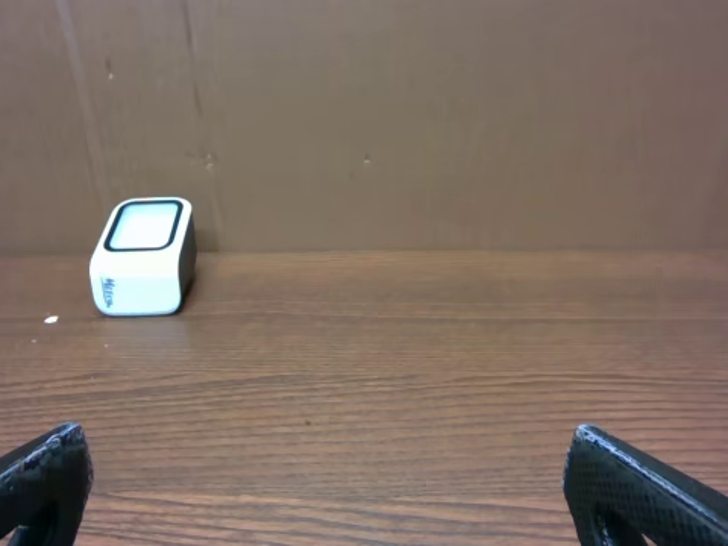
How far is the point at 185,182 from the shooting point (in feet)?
1.981

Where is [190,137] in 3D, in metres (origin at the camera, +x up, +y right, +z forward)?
(0.165, -0.211, 0.580)

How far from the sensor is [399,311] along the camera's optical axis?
0.504 meters

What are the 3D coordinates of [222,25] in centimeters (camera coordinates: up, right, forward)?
(27.4, -15.7, 52.9)

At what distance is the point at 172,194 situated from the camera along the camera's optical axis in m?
0.610

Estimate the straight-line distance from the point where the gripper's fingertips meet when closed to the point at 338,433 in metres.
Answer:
0.268

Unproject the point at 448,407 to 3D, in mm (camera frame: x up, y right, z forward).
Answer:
(-102, 63, 378)

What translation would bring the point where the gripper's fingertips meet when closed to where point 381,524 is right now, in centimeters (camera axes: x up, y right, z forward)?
(-11.1, 1.8, 19.2)

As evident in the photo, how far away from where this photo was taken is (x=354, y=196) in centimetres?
61.9

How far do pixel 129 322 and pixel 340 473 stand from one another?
28.5cm

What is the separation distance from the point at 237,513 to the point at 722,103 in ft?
2.142

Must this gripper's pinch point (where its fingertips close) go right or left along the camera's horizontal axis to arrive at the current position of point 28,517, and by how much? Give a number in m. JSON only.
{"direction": "left", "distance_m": 0.045}

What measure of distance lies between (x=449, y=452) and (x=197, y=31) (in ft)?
1.633

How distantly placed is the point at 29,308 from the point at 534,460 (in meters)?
0.509

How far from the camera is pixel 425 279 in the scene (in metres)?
0.569

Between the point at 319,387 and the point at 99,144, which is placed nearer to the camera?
the point at 319,387

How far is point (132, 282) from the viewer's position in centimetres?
47.0

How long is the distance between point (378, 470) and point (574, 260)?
416mm

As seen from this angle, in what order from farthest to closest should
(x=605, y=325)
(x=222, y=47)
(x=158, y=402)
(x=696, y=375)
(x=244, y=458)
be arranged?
(x=222, y=47) → (x=605, y=325) → (x=696, y=375) → (x=158, y=402) → (x=244, y=458)

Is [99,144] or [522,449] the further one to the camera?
[99,144]

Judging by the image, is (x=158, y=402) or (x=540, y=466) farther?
(x=158, y=402)

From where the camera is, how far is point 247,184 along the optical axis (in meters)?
0.608

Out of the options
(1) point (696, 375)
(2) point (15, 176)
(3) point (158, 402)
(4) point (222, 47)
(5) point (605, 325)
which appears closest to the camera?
(3) point (158, 402)

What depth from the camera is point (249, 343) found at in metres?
0.449

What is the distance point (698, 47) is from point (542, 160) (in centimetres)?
18.9

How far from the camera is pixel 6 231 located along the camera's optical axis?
0.627 meters

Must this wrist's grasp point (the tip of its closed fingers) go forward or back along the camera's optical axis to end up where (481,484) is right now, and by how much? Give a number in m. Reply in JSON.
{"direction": "forward", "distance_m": 0.221}
